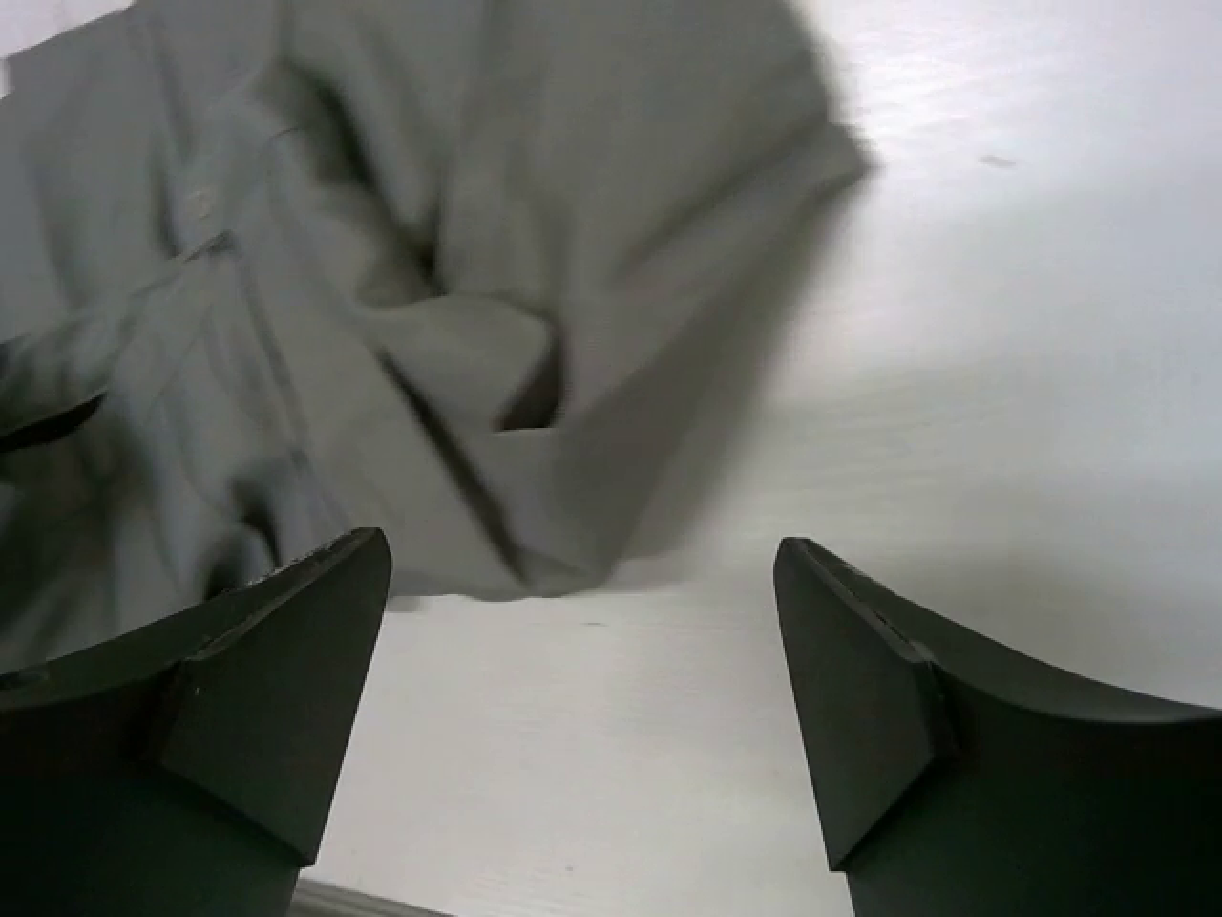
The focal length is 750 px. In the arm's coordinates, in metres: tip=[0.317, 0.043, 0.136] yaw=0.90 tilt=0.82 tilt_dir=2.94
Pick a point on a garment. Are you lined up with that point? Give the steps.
Garment: at (478, 247)
Where the gripper would land if it went straight down: (750, 463)
Error right in the picture ~ -0.097 m
Error up in the picture ~ 0.074 m
Picture right, in the arm's axes = (cos(yaw), sin(yaw)) = (cos(0.90), sin(0.90)) = (0.622, 0.783)
Picture up, in the arm's axes = (-sin(yaw), cos(yaw)) = (-0.783, 0.622)
Move = error right * picture right + error up * picture up = -0.097 * (0.622, 0.783) + 0.074 * (-0.783, 0.622) = (-0.118, -0.030) m
Goal = tip + move = (0.317, 0.043) + (-0.118, -0.030) = (0.199, 0.013) m
Length of the move = sqrt((-0.118)**2 + (-0.030)**2) = 0.122 m
Lined up (within 0.02 m)? 0.122 >= 0.02, so no
